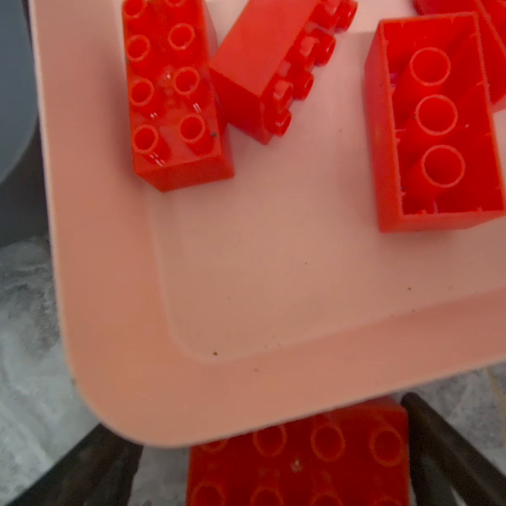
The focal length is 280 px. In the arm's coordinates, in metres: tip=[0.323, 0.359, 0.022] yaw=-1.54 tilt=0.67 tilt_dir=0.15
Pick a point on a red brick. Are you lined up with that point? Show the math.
Red brick: at (302, 460)
Where the gripper would land if lowered straight down: (267, 409)
Error right in the image ~ 0.011 m
Error up in the image ~ -0.009 m
Image right, in the arm's axes = (cos(yaw), sin(yaw)) = (cos(-1.54), sin(-1.54)) = (0.031, -1.000)
Image up, in the arm's axes = (-sin(yaw), cos(yaw)) = (1.000, 0.031)
Move = error right * image right + error up * image up = 0.011 * (0.031, -1.000) + (-0.009) * (1.000, 0.031) = (-0.009, -0.011) m
Goal = tip + move = (0.323, 0.359) + (-0.009, -0.011) = (0.314, 0.348) m
Distance to move = sqrt((-0.009)**2 + (-0.011)**2) = 0.014 m
Lined up (within 0.02 m)? 0.014 < 0.02, so yes
